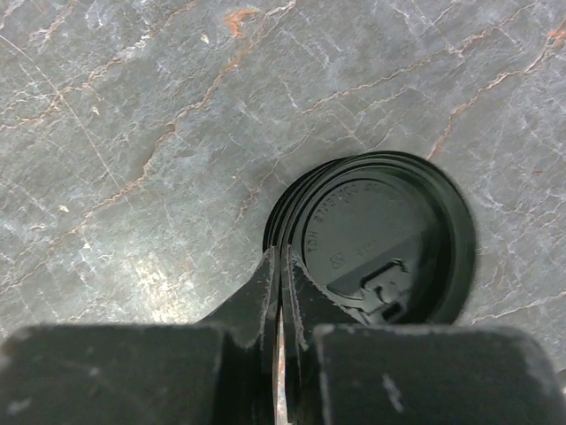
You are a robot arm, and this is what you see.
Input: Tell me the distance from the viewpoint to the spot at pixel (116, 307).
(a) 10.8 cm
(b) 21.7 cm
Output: (b)
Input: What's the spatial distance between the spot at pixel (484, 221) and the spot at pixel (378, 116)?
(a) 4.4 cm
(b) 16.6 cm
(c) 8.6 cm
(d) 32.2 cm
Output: (c)
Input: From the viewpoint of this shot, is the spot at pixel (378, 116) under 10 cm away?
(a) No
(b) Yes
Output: (a)
